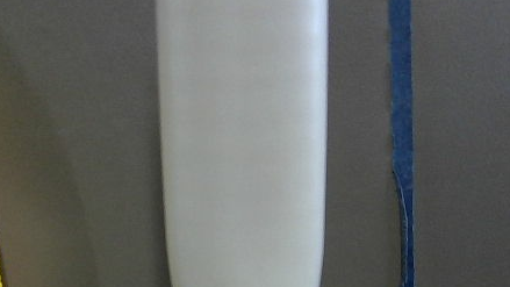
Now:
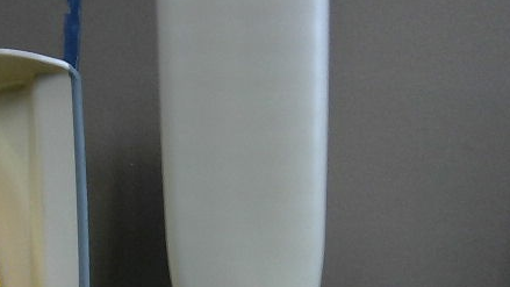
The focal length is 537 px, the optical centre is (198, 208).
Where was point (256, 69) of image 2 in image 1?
moved
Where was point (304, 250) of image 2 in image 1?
moved
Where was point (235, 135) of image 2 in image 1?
moved
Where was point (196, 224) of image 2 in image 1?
moved
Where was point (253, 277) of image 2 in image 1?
moved
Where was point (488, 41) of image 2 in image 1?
out of view
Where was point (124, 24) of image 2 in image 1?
out of view
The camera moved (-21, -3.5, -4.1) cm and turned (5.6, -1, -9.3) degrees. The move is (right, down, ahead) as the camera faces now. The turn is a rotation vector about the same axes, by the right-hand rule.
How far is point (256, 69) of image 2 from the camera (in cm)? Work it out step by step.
In image 1: it moved, so can't triangulate
Depth by eye ≈ 12.0 cm
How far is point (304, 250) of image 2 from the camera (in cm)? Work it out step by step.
In image 1: it moved, so can't triangulate
Depth by eye ≈ 12.7 cm
